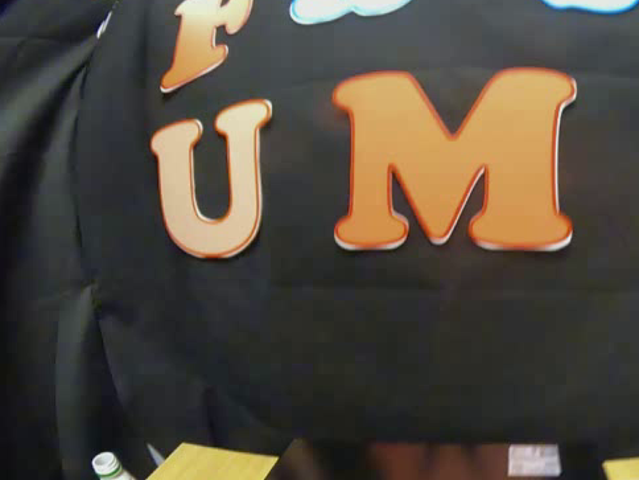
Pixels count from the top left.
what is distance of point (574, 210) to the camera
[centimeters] 51.6
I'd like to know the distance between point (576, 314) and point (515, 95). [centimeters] 37.6
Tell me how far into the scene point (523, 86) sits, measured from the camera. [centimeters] 53.7
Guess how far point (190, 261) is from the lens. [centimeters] 81.5
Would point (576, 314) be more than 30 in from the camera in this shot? no
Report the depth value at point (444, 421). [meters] 0.617
